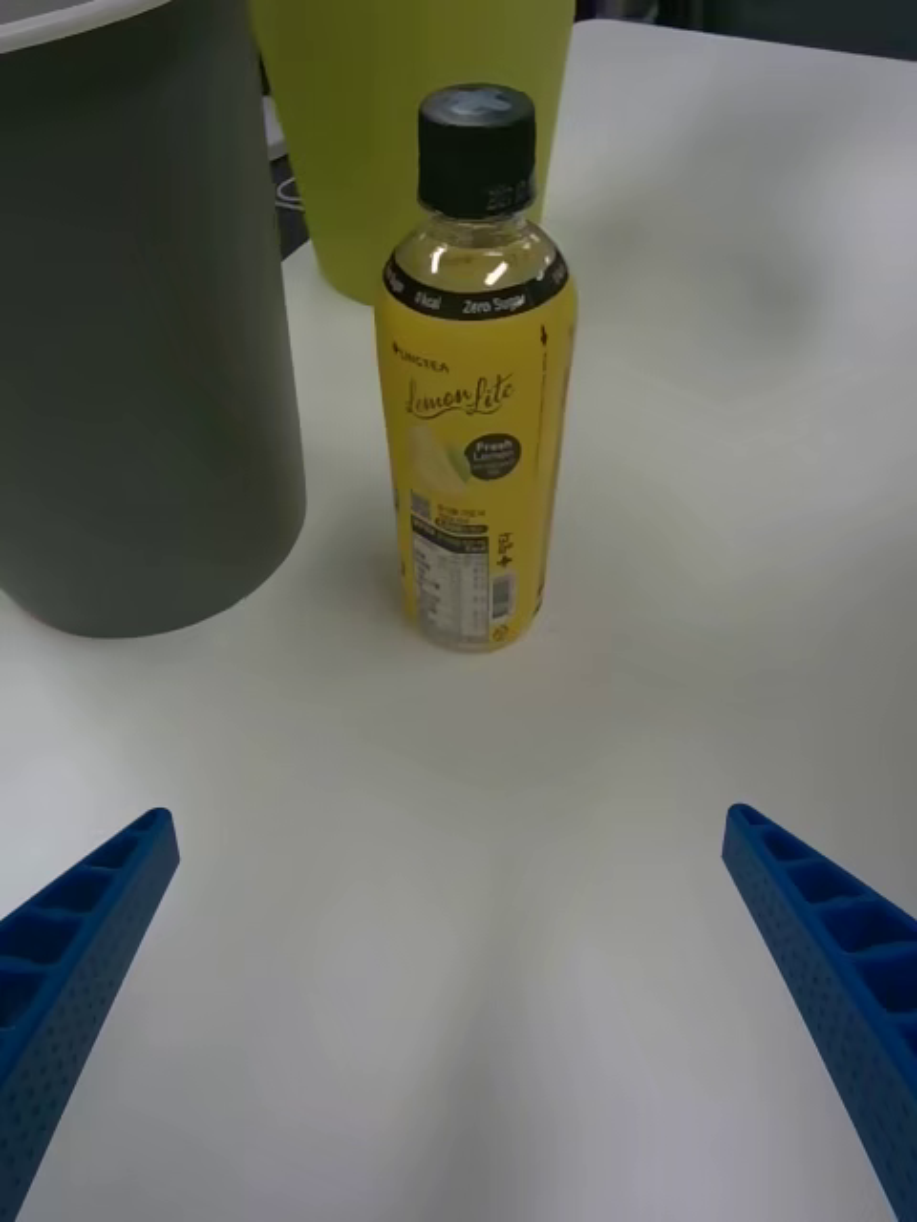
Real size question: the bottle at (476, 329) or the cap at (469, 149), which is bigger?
The bottle

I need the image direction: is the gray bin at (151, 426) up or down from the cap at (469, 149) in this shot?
Down

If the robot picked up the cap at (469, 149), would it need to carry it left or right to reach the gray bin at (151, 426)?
Left

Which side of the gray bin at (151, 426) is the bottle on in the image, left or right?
Right

